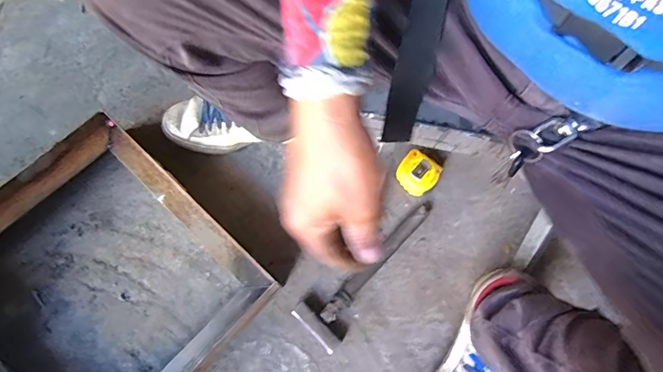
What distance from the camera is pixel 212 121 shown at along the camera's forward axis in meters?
0.682

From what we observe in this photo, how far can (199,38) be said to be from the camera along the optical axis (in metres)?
0.336

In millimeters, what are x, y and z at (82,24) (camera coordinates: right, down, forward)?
(-482, -313, 829)

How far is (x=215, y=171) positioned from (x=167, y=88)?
0.193 m

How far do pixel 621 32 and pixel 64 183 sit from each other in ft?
2.454

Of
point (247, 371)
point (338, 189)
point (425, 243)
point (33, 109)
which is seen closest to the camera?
point (338, 189)

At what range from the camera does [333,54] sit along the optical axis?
24.5 centimetres

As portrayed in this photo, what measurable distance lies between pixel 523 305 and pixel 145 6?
47.3cm

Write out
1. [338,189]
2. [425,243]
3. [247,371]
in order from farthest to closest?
[425,243] → [247,371] → [338,189]

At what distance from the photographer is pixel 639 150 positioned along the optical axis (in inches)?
11.94

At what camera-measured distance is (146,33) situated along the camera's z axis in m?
0.321

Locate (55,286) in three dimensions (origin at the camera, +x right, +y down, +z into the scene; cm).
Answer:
(-42.6, 15.6, 66.1)

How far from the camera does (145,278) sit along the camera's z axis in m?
0.661

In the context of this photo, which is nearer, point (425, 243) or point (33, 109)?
point (425, 243)

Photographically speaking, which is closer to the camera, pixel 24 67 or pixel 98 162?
pixel 98 162

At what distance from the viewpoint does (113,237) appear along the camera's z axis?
689 mm

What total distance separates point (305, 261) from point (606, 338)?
41.5 cm

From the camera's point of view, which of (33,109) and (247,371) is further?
(33,109)

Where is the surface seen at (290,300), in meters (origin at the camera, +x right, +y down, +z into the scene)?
(-0.061, 0.172, 0.644)

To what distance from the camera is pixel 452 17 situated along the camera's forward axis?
346mm

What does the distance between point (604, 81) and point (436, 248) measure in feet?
1.411

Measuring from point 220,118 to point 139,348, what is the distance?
1.196ft

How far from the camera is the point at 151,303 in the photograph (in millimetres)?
646
